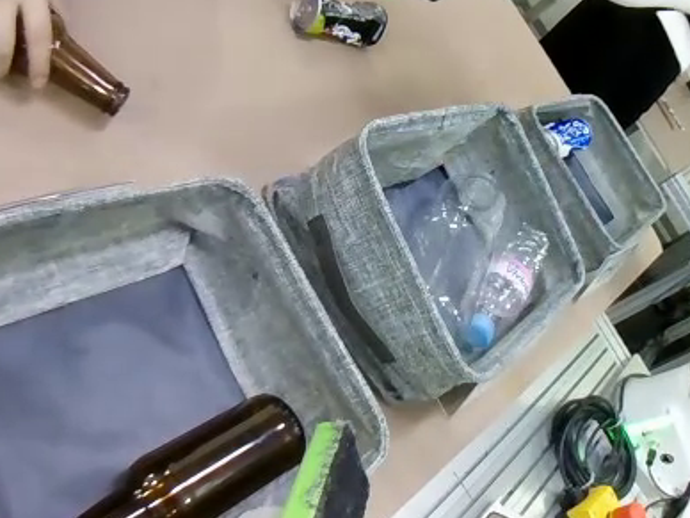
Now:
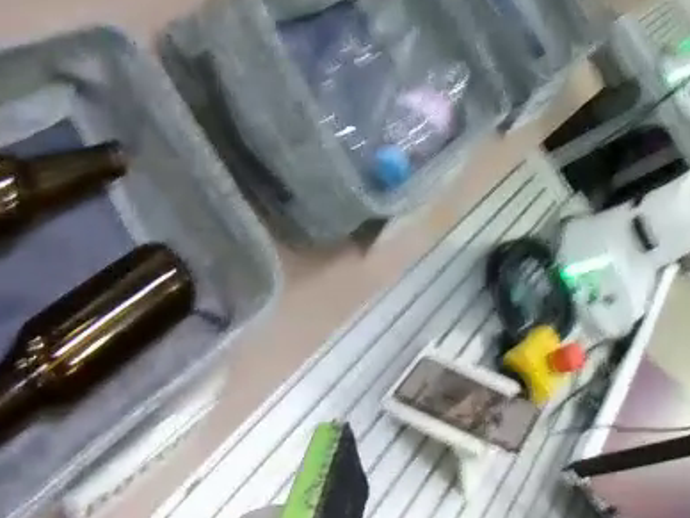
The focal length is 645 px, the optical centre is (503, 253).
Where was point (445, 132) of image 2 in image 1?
[527, 299]
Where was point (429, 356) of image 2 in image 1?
[497, 511]
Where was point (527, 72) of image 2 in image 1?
[600, 239]
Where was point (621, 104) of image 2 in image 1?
[676, 261]
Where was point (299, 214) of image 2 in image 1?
[395, 375]
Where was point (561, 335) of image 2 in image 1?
[620, 495]
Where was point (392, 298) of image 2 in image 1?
[464, 453]
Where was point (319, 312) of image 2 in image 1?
[409, 467]
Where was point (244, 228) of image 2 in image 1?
[355, 389]
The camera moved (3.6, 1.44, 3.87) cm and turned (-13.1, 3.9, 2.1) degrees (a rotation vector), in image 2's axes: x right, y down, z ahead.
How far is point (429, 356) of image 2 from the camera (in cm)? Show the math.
Same point in image 1: (497, 511)
Lens distortion: too large to triangulate
Depth ≈ 71.6 cm
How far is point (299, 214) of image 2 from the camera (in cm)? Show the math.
Same point in image 1: (395, 375)
Lens distortion: too large to triangulate
Depth ≈ 46.6 cm
